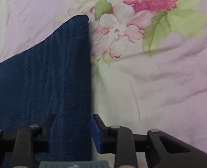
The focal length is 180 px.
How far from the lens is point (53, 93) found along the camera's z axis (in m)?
0.217

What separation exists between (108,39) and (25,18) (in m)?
0.276

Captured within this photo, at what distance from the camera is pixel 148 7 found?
0.655 ft

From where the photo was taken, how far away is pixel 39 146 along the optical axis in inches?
3.47

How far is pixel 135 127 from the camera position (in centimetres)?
17.3

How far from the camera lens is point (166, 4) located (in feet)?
0.614

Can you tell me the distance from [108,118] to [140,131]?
0.040 meters

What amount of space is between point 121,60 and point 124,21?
52 mm

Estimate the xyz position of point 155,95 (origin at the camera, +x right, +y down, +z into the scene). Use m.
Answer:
(0.050, 0.011, 0.170)

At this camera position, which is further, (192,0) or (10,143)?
(192,0)

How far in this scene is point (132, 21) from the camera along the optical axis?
209 millimetres

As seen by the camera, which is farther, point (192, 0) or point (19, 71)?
point (19, 71)

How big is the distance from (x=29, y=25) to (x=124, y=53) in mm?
267

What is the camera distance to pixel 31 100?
23.7 cm

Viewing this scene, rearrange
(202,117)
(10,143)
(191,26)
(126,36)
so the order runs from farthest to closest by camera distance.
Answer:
1. (126,36)
2. (191,26)
3. (202,117)
4. (10,143)

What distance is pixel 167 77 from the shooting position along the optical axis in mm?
168

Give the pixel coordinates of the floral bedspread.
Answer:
(185, 70)

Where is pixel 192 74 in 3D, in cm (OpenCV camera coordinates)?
(8.3, -0.8, 15.4)
